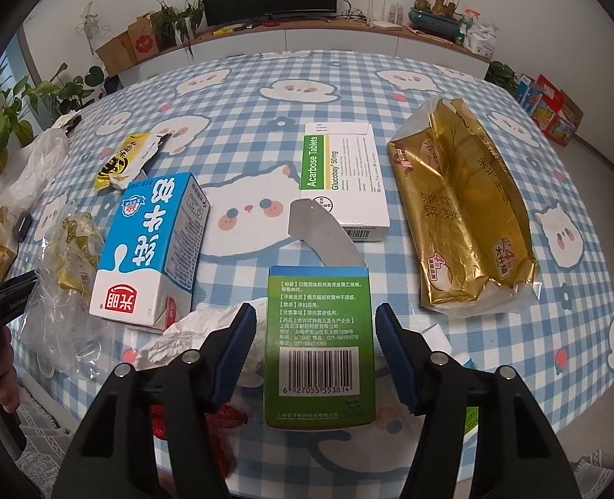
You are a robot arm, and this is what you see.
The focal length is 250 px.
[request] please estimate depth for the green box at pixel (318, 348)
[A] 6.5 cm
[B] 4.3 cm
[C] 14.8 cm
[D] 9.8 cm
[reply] D
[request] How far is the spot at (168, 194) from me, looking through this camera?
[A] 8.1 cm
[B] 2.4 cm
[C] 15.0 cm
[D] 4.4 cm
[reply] C
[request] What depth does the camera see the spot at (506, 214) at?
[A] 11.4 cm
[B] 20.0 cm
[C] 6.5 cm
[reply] A
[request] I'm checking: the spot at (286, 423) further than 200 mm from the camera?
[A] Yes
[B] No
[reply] B
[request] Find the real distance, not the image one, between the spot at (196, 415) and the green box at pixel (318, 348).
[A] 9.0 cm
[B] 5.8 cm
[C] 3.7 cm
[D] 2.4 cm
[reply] B
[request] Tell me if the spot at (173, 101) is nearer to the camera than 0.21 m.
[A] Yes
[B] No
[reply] B
